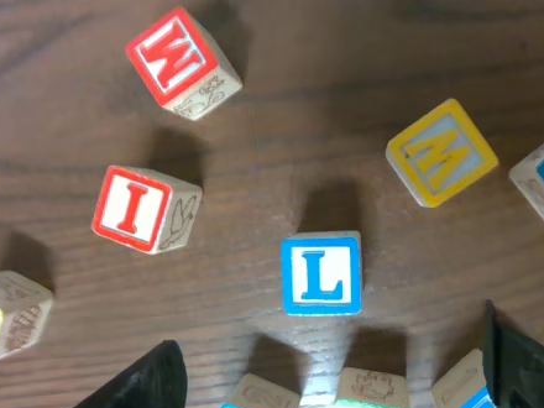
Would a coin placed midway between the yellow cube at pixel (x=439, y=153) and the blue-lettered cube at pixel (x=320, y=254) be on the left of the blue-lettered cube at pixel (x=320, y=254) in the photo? no
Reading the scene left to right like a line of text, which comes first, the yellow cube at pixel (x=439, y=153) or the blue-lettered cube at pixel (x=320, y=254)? the blue-lettered cube
